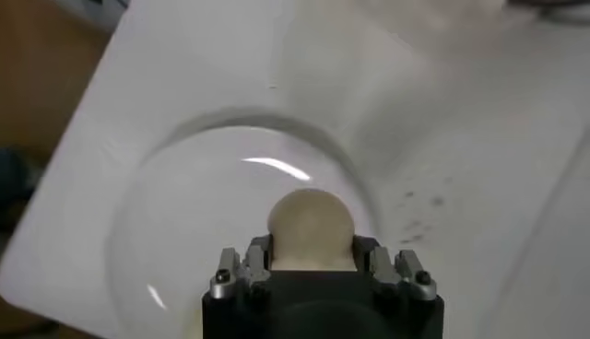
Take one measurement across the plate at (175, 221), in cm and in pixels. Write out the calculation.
Physical size ≈ 31.1 cm
Edges: (111, 277), (330, 158)
Apparent size = √((330 - 111)² + (277 - 158)²) = 249 px
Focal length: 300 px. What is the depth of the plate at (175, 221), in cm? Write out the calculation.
Depth = focal length · physical size / apparent size = 300 · 31.1 / 249 = 37.5 cm
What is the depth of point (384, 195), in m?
0.407
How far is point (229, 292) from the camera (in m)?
0.142
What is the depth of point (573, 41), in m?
0.414
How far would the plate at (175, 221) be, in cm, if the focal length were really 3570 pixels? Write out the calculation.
Depth = focal length · physical size / apparent size = 3570 · 31.1 / 249 = 445.9 cm
